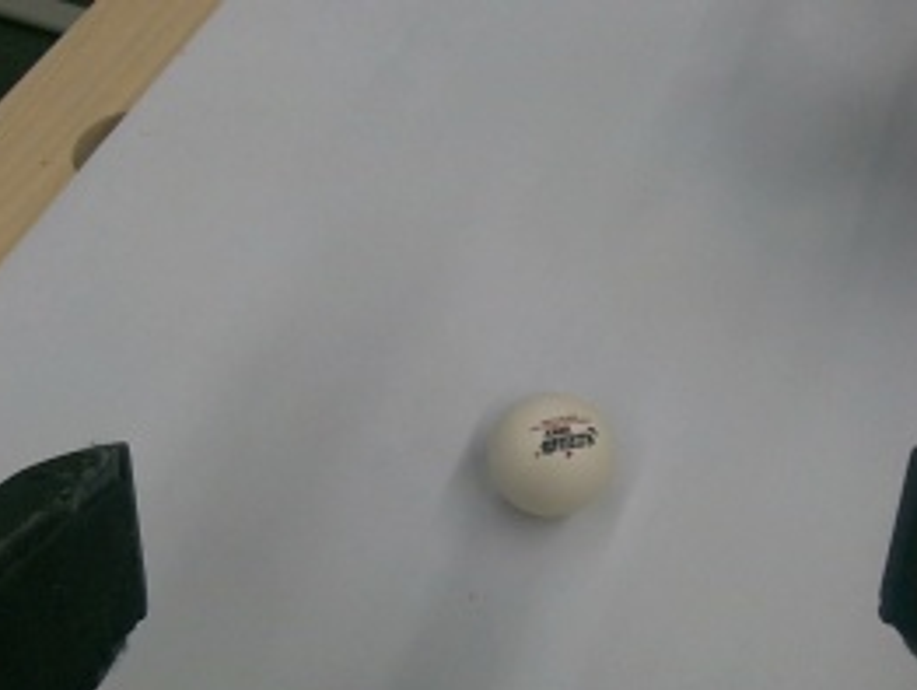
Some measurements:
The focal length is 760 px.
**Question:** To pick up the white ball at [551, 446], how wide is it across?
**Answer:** Width-wise, the white ball at [551, 446] comes in at 3.9 centimeters.

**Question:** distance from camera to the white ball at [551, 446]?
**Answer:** The white ball at [551, 446] has a depth from the camera of 23.2 centimeters.

